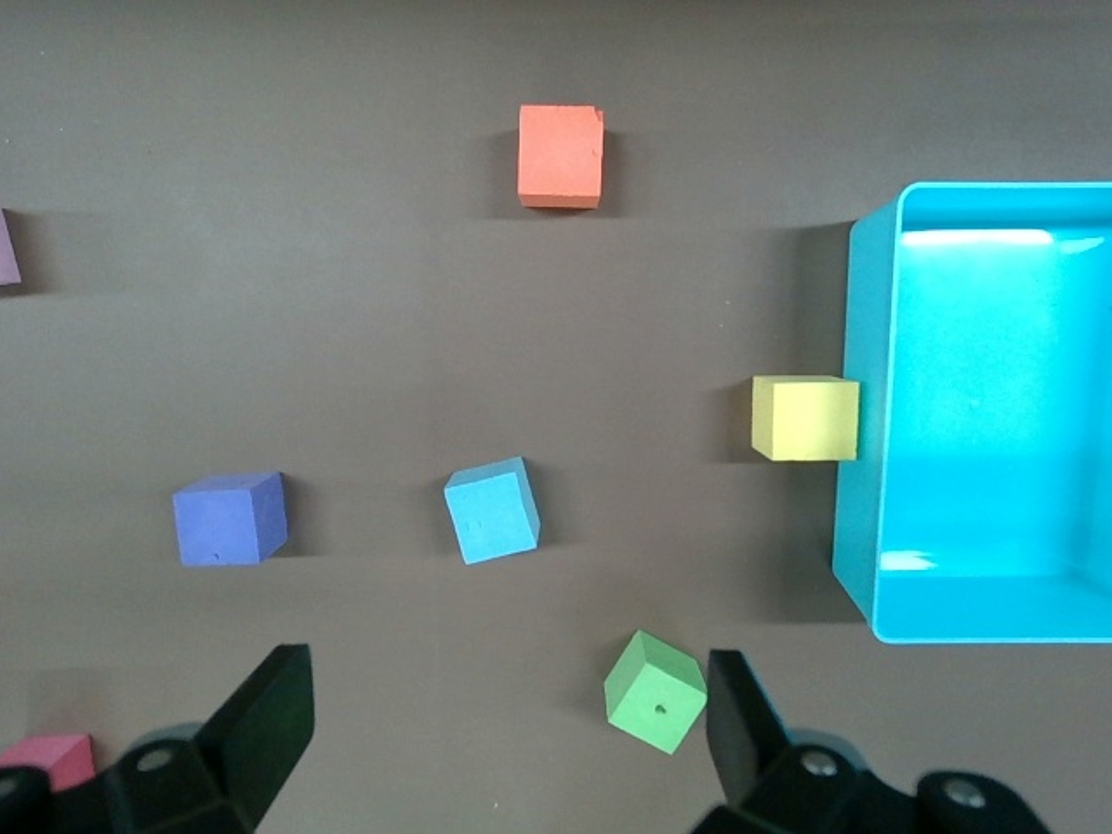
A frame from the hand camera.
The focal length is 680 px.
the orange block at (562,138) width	6cm
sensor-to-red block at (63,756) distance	58cm
